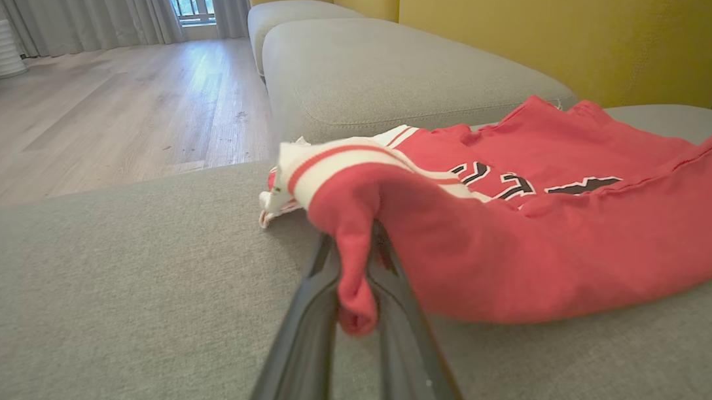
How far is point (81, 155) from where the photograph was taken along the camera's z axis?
3.702ft

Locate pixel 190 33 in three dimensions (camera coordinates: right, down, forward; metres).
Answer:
(-1.571, -1.593, 2.989)

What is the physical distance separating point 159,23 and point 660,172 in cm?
365.7

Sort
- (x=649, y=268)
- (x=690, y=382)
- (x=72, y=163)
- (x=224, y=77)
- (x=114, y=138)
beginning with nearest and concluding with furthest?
(x=690, y=382) < (x=649, y=268) < (x=72, y=163) < (x=114, y=138) < (x=224, y=77)

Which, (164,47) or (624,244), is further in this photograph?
(164,47)

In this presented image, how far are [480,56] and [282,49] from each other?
54.6 centimetres

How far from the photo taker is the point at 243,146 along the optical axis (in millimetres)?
1181

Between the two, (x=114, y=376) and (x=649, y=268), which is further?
(x=649, y=268)

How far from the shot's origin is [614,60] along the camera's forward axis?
590mm

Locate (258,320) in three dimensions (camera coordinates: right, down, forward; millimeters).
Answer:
(-49, 61, 158)

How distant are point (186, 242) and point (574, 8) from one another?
2.707ft

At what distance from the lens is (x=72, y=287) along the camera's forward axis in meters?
0.180

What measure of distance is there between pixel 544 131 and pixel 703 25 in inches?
20.26

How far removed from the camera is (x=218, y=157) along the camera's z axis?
110.9 centimetres

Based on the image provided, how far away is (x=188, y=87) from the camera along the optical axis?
177.9cm

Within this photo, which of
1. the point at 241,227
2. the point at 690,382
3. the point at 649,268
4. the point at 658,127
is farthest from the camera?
the point at 658,127

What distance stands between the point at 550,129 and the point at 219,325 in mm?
338

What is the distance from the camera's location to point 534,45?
29.45 inches

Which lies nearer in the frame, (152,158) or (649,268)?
(649,268)

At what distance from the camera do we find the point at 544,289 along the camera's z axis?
0.468 feet

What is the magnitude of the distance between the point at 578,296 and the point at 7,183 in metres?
1.497

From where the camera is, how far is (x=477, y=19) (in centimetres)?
93.4

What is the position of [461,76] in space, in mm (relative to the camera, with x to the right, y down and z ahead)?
(198, -231, 599)
